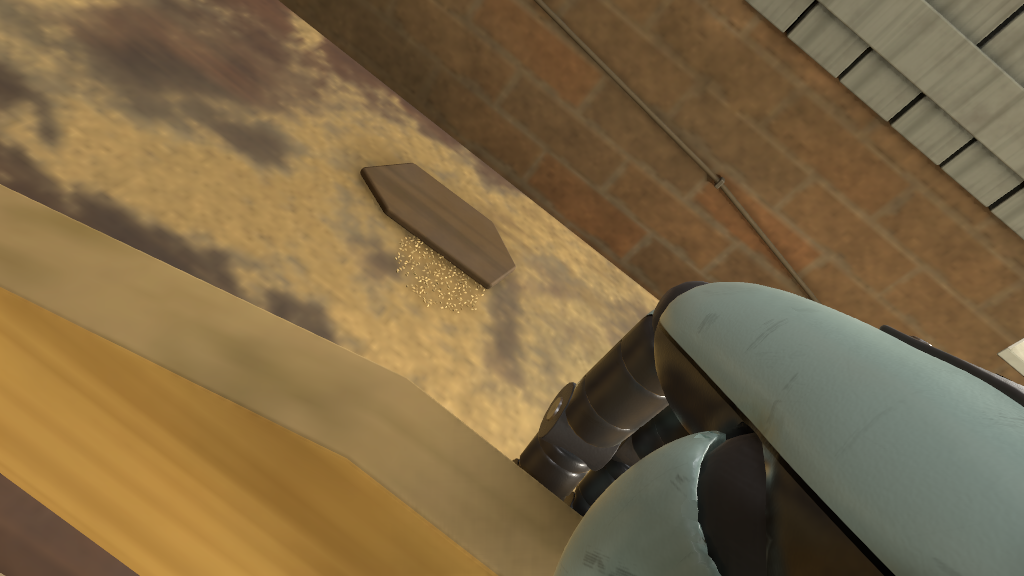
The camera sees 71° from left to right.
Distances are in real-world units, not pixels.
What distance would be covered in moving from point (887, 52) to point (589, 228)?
537 mm

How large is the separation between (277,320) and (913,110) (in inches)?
42.84

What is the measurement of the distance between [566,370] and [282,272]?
18.1 cm

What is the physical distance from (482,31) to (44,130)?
90.8 centimetres

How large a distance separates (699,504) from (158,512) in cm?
13.8

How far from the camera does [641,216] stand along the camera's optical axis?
125.7 cm

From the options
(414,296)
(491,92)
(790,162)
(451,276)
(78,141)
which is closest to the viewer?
(78,141)

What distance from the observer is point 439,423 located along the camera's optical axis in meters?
0.152

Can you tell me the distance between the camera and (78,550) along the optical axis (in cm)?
24.7

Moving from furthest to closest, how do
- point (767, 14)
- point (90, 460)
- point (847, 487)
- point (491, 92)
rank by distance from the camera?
point (491, 92) → point (767, 14) → point (90, 460) → point (847, 487)

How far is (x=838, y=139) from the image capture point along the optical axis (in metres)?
1.087

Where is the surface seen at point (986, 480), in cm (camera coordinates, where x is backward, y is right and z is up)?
(-6.1, 4.0, -1.6)

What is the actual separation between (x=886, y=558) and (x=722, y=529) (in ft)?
0.075

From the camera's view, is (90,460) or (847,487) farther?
(90,460)

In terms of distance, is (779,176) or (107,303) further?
(779,176)

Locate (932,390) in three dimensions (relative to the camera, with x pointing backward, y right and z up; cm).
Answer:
(-7.4, 4.4, -1.1)

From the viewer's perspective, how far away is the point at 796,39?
101.2 centimetres

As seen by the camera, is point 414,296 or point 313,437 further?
point 414,296

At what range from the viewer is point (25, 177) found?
1.060ft

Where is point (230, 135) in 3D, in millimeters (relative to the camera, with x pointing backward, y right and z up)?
(-411, -162, 88)

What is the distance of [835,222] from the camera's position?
45.54 inches

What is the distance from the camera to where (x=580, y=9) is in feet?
3.613

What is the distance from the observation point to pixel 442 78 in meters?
1.232
